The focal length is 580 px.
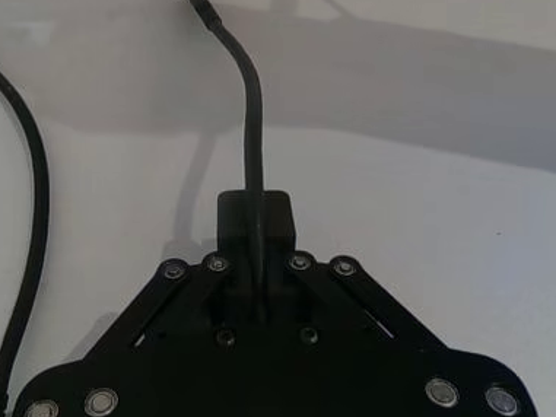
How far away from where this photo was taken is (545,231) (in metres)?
0.22

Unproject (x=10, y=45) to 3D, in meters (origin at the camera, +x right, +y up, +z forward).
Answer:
(-0.123, 0.075, 0.252)

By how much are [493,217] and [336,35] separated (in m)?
0.11

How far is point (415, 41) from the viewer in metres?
0.27

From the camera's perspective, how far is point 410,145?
0.24 metres

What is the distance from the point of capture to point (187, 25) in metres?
0.27

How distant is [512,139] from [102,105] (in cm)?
17.3

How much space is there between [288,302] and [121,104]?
133 millimetres

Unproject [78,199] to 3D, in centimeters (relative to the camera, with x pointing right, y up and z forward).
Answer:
(-7.5, 0.4, 21.2)

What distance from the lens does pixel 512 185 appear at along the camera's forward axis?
23.2 centimetres

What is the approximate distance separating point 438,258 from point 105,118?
5.59 inches

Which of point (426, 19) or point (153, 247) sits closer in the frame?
point (153, 247)

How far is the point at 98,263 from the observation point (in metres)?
0.20

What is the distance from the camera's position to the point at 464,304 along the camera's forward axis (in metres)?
0.20

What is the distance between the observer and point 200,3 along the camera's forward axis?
0.27m
